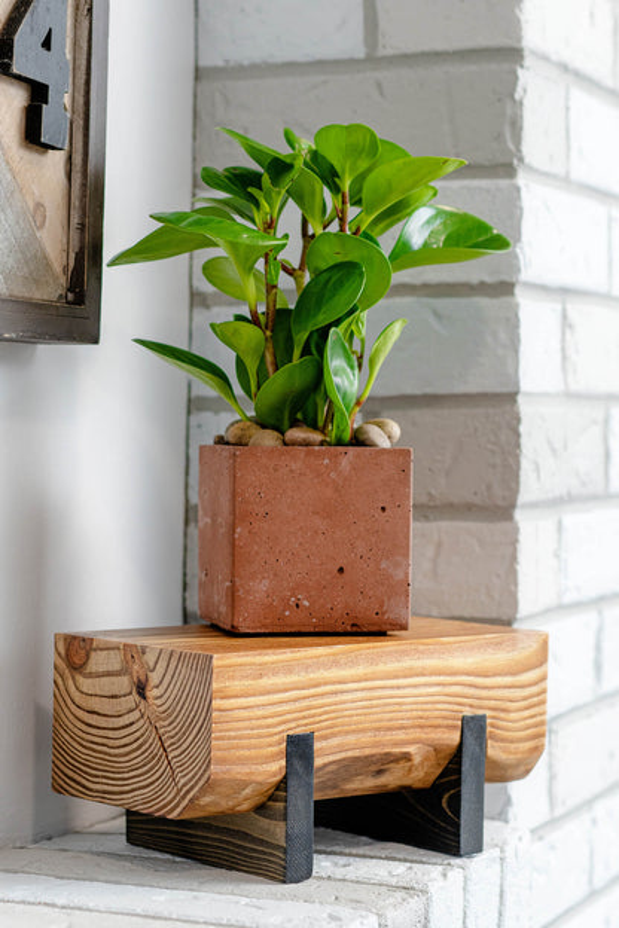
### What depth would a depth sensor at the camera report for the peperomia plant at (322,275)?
roughly 1090mm

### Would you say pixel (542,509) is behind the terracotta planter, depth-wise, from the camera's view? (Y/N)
Y

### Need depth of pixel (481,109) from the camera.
roughly 1243mm

